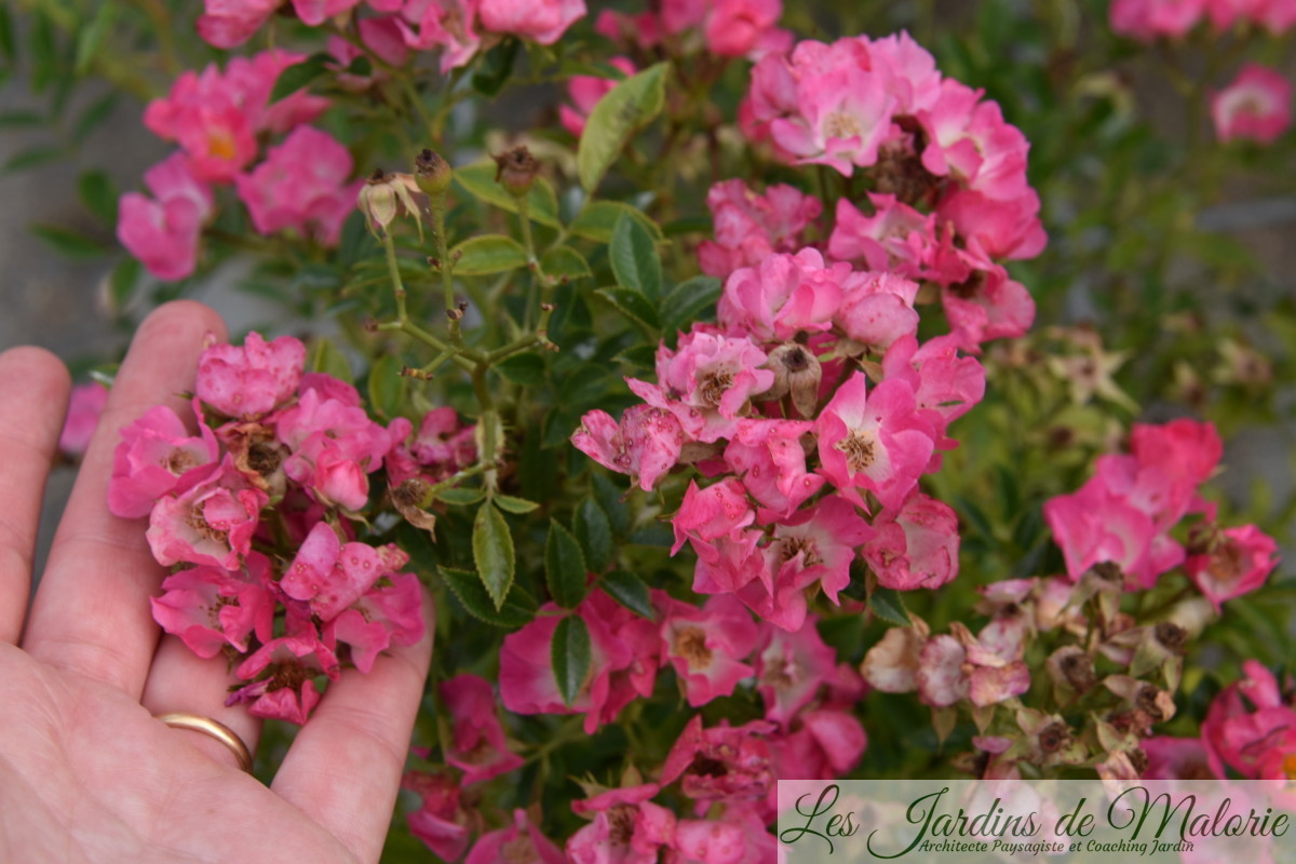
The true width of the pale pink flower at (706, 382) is 2.2 centimetres.
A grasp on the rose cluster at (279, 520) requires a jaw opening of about 6.3 centimetres.
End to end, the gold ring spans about 2.0 centimetres.
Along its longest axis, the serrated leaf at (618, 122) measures 3.1 centimetres.
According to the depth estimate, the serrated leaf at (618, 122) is 33.8 centimetres from the camera.
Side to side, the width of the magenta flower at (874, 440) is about 2.4 centimetres.
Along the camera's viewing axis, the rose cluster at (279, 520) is 30.0 centimetres out.
